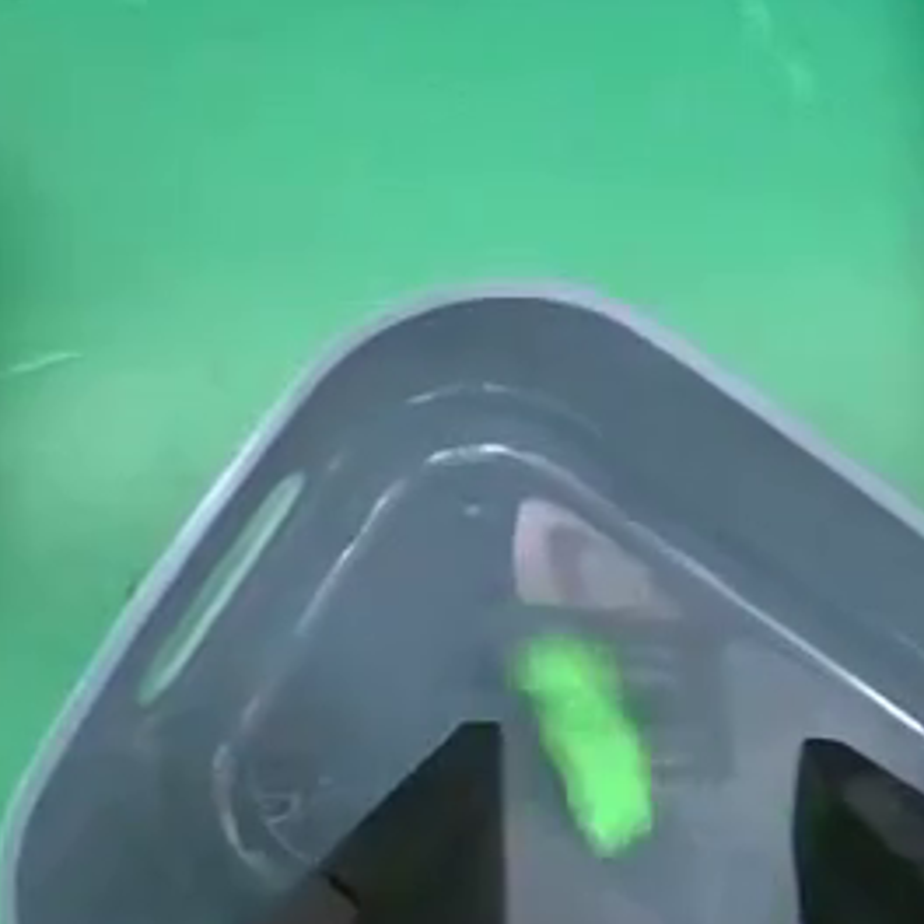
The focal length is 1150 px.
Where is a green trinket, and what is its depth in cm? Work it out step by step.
Pixel: (586, 733)
Edge pixels: (548, 634), (638, 843)
Span in the image = √((638 - 548)² + (843 - 634)²) = 228 px
Physical span ≈ 3.8 cm
Distance = focal length × physical span / span in the image = 1150 × 3.8 / 228 = 19.2 cm
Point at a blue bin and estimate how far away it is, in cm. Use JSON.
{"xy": [295, 663], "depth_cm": 16.7}
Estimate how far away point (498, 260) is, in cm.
19.3
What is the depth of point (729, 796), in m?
0.192
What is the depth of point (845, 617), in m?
0.187
